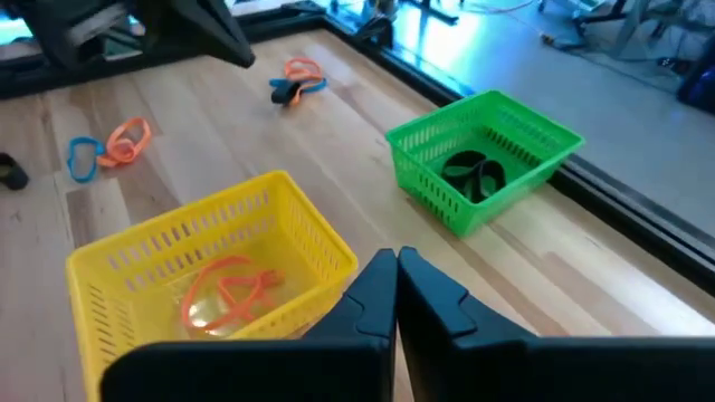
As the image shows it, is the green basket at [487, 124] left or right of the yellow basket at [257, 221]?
right
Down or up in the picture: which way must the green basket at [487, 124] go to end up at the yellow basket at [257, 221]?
down
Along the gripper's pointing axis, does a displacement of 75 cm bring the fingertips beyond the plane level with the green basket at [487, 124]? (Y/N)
Y
